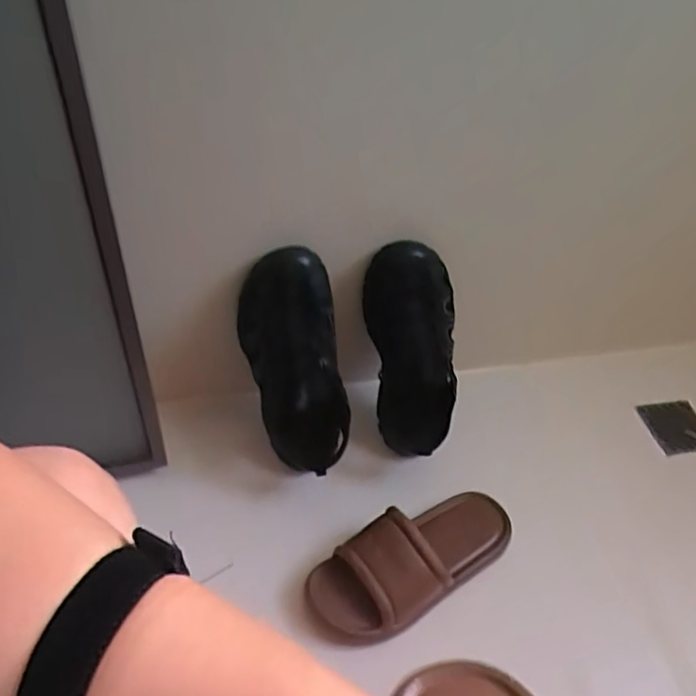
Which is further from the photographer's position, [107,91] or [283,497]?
[283,497]

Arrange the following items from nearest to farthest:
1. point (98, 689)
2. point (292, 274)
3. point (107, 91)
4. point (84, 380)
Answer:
point (98, 689) → point (107, 91) → point (292, 274) → point (84, 380)

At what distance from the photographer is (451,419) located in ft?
2.702

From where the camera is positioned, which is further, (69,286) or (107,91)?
(69,286)

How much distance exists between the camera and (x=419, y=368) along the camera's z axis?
81.2cm

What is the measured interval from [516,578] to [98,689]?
0.686m

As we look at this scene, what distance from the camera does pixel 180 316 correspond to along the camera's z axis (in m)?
0.867

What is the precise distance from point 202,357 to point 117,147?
368 millimetres

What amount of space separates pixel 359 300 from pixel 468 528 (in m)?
0.324

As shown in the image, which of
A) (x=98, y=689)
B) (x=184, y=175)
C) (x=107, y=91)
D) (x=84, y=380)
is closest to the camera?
(x=98, y=689)

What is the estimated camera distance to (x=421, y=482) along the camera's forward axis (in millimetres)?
822

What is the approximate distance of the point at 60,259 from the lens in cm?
80.3

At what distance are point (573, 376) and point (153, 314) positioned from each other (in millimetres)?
651

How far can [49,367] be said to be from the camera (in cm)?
94.0

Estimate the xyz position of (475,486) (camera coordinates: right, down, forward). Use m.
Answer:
(0.167, 0.181, 0.824)

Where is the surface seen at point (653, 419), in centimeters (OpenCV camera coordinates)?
(47.7, 11.1, 98.4)

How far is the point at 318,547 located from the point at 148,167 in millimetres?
505

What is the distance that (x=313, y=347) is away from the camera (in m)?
0.718

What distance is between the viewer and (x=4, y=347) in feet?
3.057

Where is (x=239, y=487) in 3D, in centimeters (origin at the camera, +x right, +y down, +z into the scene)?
(-14.8, 19.0, 85.9)

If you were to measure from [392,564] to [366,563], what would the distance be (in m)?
0.030

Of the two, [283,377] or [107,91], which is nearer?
[107,91]

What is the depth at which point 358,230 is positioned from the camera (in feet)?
2.995
